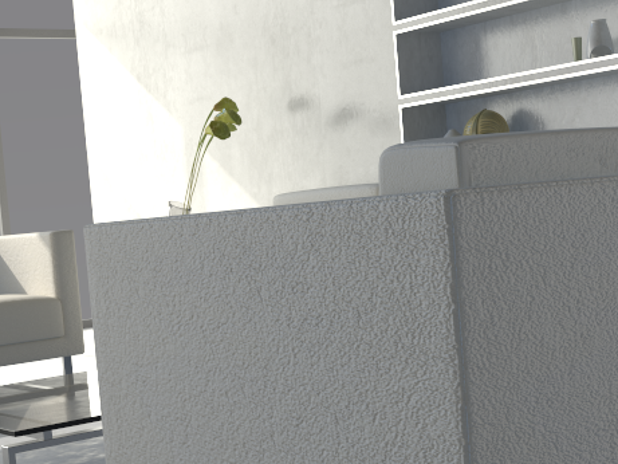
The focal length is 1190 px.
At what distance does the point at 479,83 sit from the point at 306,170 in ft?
3.00

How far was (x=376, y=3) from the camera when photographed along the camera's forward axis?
167 inches

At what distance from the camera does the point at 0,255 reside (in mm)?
4388

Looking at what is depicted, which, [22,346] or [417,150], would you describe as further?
[22,346]

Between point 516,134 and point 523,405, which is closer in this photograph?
point 523,405

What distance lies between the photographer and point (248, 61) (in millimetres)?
4817

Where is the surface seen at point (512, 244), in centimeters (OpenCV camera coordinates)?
(22, 1, 133)

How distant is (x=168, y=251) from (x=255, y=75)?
317 cm

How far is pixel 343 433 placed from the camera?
1.43 m

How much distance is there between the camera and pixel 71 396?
9.20 ft

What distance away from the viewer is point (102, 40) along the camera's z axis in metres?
5.68

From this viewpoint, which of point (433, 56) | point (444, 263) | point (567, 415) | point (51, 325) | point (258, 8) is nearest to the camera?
point (444, 263)

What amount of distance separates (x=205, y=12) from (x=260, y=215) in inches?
143

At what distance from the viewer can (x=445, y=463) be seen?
1.30 meters

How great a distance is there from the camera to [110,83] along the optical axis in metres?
5.65

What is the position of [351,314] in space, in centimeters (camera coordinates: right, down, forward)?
(5, 10, 140)

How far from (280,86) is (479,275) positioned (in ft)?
11.3

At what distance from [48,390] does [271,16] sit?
7.23 ft

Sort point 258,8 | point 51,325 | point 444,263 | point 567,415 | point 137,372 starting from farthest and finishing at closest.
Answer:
point 258,8 > point 51,325 > point 137,372 > point 567,415 > point 444,263

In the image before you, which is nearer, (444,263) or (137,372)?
(444,263)

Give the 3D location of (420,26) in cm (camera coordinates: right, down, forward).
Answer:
(37, -68, 408)

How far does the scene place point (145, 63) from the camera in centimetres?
540

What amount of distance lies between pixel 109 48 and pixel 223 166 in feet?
3.43
